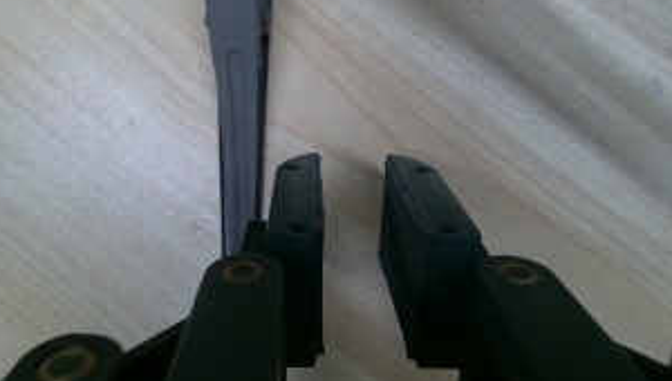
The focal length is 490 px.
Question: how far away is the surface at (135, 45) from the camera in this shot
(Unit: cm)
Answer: around 11.5 cm

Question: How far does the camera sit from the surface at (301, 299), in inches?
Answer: around 3.0 in

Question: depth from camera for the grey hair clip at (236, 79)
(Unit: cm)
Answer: around 10.7 cm

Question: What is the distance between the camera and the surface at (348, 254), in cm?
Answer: around 11.5 cm

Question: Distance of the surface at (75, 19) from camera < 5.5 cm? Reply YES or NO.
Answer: NO

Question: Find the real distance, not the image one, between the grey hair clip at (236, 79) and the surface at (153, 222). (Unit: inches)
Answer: around 1.6 in

